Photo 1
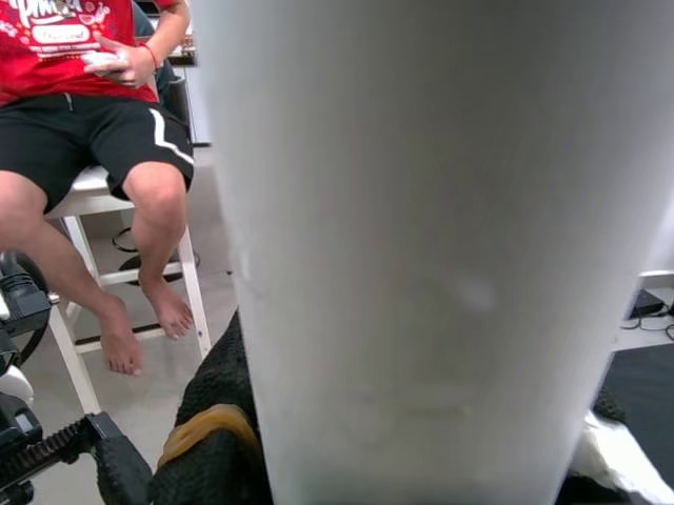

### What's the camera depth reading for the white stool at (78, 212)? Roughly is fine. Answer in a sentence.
The depth is 939 mm.

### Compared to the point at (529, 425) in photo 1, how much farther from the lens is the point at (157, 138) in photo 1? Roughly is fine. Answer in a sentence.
The gap is 905 mm.

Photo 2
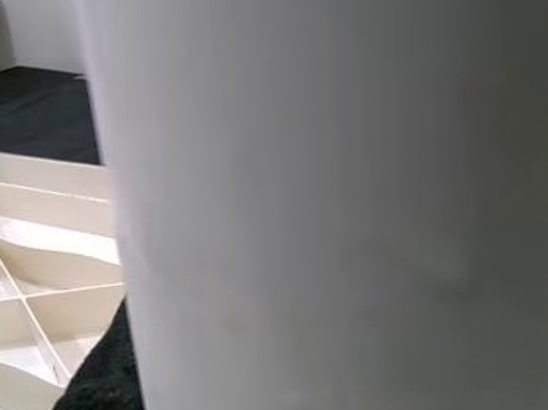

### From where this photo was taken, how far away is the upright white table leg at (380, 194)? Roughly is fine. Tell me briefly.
Depth: 51 mm.

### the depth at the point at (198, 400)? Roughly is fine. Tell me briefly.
About 65 mm from the camera.

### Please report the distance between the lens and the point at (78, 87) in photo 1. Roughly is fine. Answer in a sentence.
It's 938 mm away.

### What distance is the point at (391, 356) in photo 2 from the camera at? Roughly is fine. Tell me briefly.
57 mm from the camera.

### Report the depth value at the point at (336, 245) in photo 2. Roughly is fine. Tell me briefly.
About 54 mm from the camera.

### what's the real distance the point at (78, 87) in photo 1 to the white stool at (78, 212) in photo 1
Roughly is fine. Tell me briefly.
Around 275 mm, point to point.

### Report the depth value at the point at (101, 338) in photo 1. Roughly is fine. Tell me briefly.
Roughly 953 mm from the viewpoint.

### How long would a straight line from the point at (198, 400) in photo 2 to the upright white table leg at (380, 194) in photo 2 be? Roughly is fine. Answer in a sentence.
My estimate is 32 mm.

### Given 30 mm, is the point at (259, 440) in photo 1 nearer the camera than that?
nope

